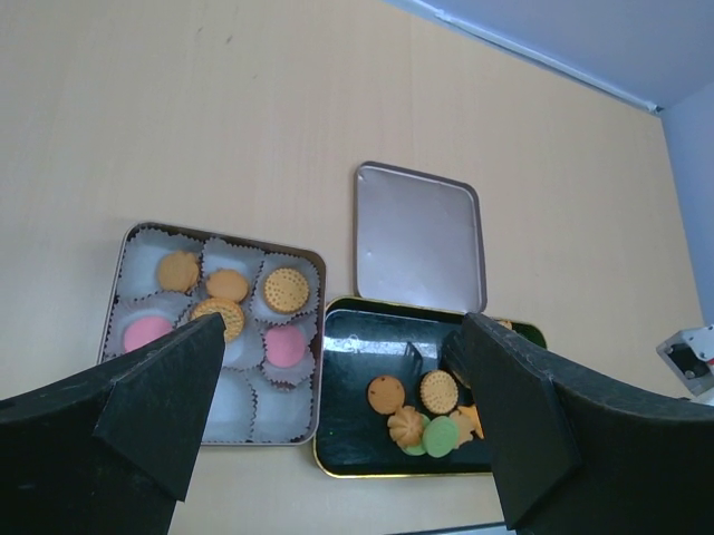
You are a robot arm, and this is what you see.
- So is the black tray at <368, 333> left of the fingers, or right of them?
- Right
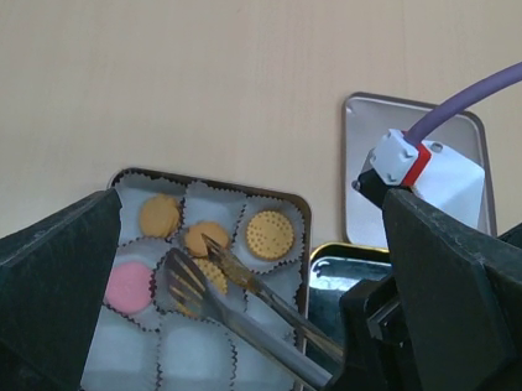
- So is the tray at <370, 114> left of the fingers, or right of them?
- Right
